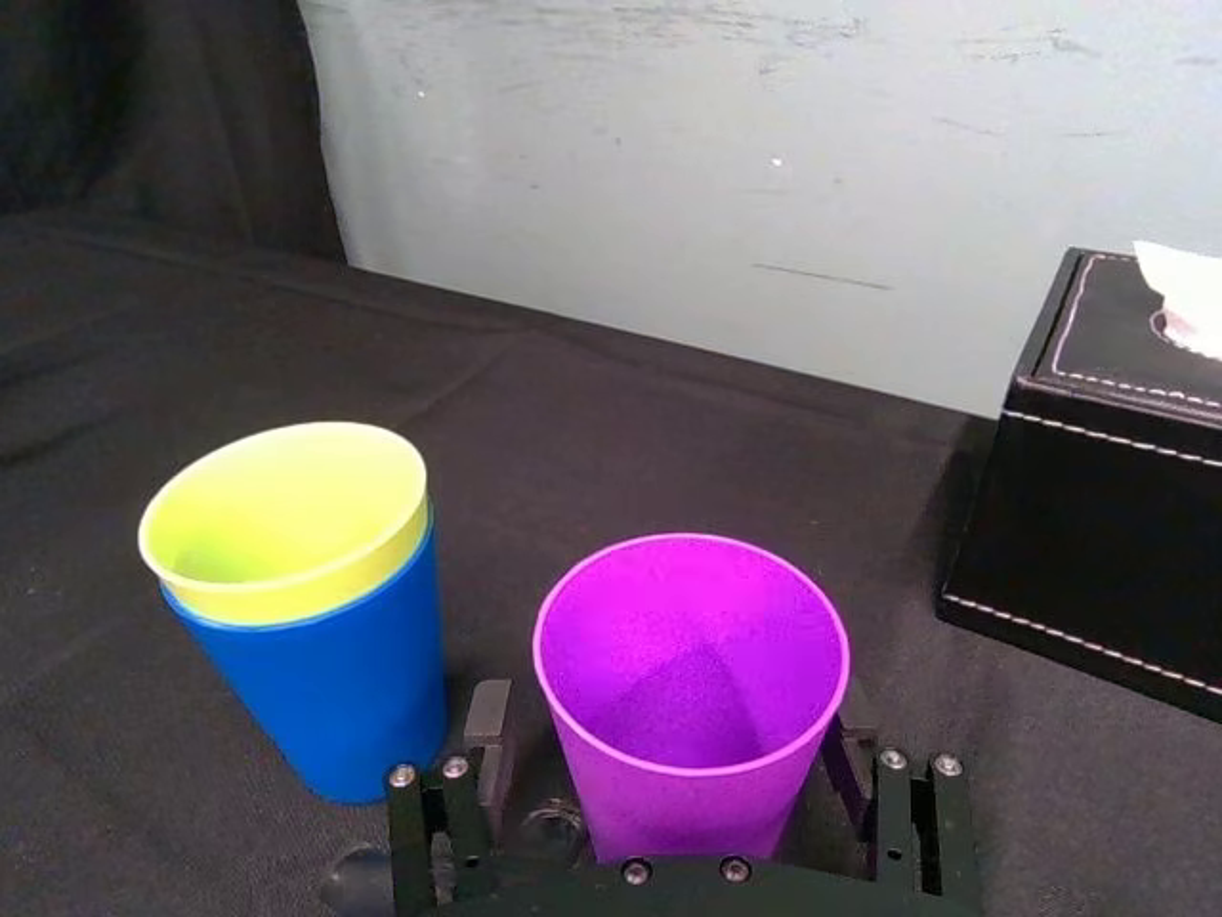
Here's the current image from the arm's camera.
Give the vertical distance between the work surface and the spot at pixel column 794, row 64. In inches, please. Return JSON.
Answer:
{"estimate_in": 4}
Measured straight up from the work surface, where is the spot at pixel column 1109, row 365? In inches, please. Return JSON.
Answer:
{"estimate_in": 4}
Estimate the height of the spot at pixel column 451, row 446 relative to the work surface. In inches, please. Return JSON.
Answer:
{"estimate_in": 0}
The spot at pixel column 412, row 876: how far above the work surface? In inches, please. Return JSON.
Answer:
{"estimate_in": 3}
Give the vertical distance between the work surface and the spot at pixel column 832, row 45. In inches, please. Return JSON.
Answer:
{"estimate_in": 5}
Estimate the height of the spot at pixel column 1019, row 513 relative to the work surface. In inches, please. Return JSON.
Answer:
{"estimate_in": 2}
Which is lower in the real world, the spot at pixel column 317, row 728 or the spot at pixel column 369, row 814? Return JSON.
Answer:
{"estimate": "spot at pixel column 369, row 814"}
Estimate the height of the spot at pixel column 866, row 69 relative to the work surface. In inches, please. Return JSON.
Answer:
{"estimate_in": 4}
